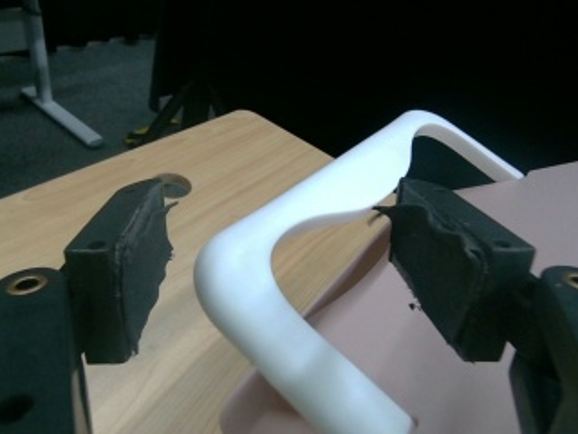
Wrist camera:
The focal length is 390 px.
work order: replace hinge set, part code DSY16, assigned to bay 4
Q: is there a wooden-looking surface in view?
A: yes, there is
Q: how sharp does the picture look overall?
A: a bit soft and grainy
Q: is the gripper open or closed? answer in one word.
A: open
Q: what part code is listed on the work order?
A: the part code listed is DSY16.
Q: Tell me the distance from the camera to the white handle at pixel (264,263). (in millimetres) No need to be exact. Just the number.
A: 116
